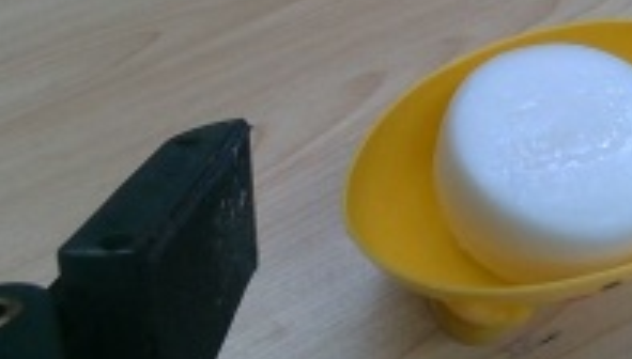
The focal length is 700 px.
**Calculate the distance from the point at (x=267, y=8) to the point at (x=559, y=193). Use inches.**
About 6.5 in

**Looking at this photo, is the point at (x=373, y=344) or the point at (x=117, y=155) farther from where the picture was taken?**
The point at (x=117, y=155)

**Depth estimate for the point at (x=277, y=354), please. Use inches.**
About 8.4 in

**How far are the point at (x=277, y=354) and the point at (x=117, y=155) from each other? Use inches.**
About 3.7 in

**How far off is the point at (x=267, y=133) from whoever took this picture? Use inches.**
About 10.0 in

**From where this photo was taken, how far away is the point at (x=559, y=193)? Use inches.**
About 6.4 in

